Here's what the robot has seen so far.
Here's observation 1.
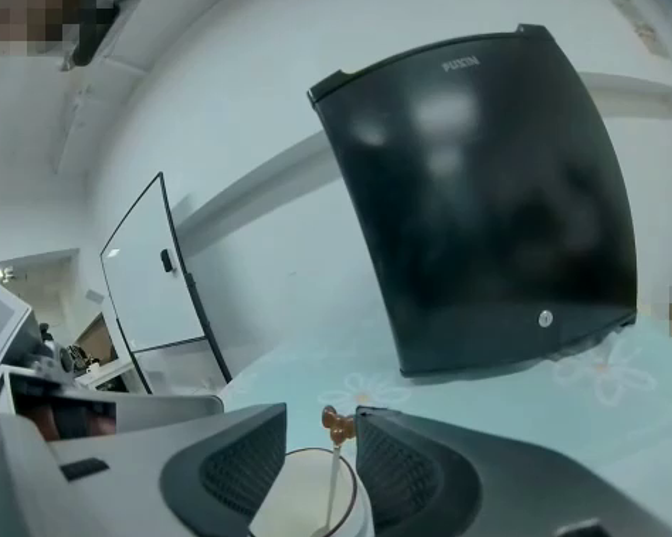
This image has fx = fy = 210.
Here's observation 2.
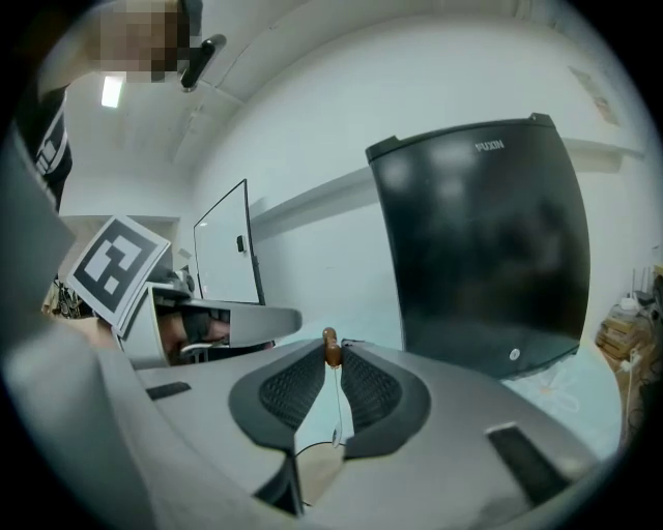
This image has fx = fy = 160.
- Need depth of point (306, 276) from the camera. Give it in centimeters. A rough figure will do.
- about 115 centimetres
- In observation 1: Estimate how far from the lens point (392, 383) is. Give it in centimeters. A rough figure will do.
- about 32 centimetres
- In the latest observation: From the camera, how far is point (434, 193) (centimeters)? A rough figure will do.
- about 20 centimetres
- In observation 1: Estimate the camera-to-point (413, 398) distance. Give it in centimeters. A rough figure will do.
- about 27 centimetres
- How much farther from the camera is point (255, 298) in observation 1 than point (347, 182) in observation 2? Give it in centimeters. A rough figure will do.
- 27 centimetres
